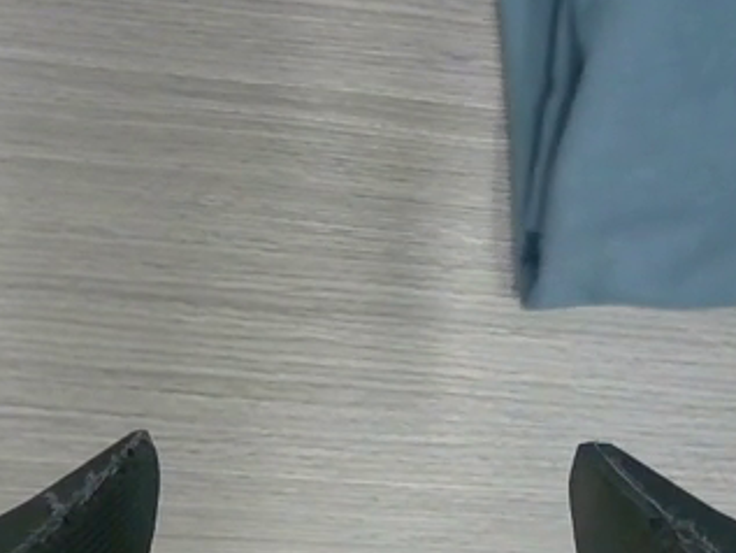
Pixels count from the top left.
In camera coordinates, point (x=713, y=396) has a depth of 31.0 cm.
Straight-line distance, point (x=651, y=451) to point (x=593, y=140): 10.9 cm.
The estimated depth of point (x=593, y=140) from the camera is 29.9 cm.
The distance between the lens and point (x=495, y=435) is 30.8 cm.
The camera is separated from point (x=342, y=407) by 30.4 cm.
The actual distance between point (x=713, y=396) and point (x=495, y=435) is close to 7.8 cm.
